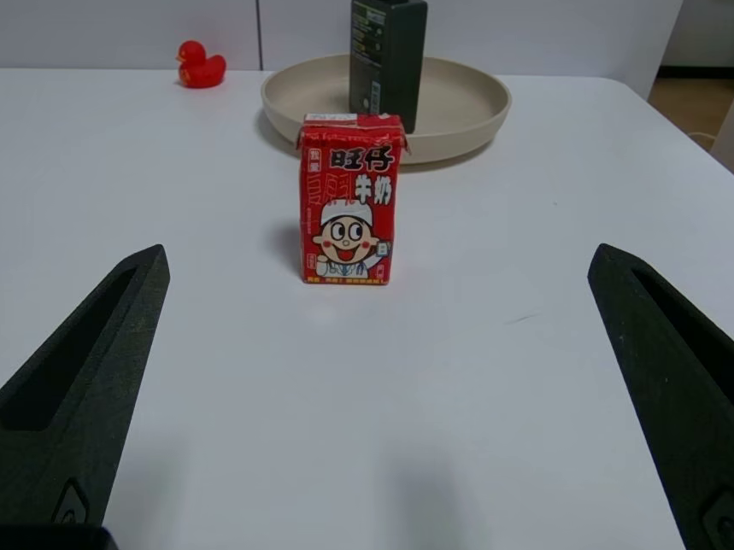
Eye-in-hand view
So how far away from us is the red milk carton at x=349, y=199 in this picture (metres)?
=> around 0.286m
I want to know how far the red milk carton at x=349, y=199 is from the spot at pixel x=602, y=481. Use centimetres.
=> around 17.0cm
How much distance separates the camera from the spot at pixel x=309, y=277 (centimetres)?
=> around 31.4cm
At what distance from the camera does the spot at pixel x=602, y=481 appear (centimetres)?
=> around 22.6cm
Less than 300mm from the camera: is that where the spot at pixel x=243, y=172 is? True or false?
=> false
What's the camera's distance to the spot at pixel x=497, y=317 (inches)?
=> around 12.0in
